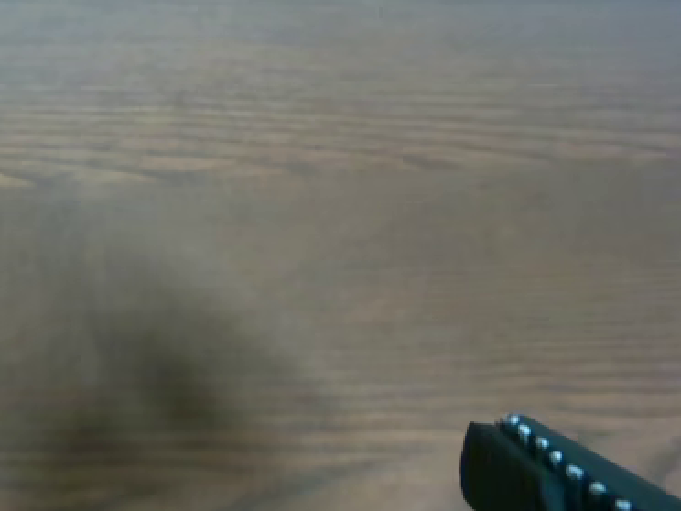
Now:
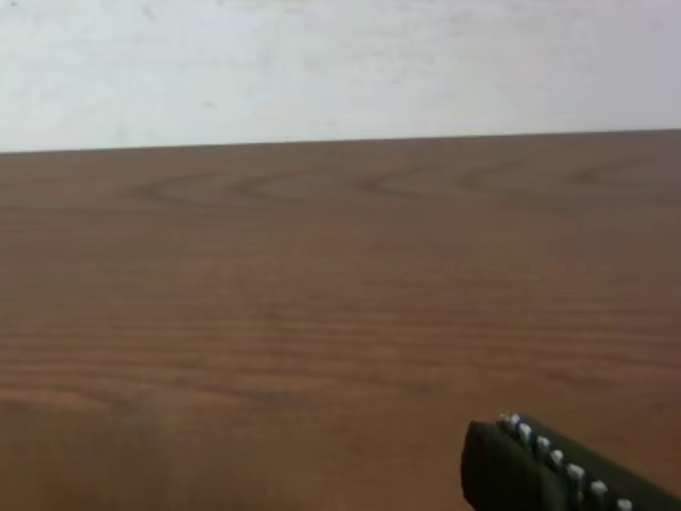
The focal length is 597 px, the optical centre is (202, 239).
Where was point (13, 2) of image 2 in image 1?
out of view
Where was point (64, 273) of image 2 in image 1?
out of view
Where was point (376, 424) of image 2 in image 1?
[261, 198]
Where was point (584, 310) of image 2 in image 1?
[452, 102]
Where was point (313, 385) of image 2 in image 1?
[212, 166]
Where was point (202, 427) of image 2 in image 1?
[115, 202]
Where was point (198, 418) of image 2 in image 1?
[112, 194]
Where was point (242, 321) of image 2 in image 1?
[152, 107]
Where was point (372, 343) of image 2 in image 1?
[266, 129]
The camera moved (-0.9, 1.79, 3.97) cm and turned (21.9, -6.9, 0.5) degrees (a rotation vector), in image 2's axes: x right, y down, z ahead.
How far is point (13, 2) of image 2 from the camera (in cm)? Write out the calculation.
In image 1: out of view, so can't triangulate
Estimated depth: about 54.2 cm
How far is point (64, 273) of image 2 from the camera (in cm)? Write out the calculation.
In image 1: out of view, so can't triangulate
Estimated depth: about 42.7 cm
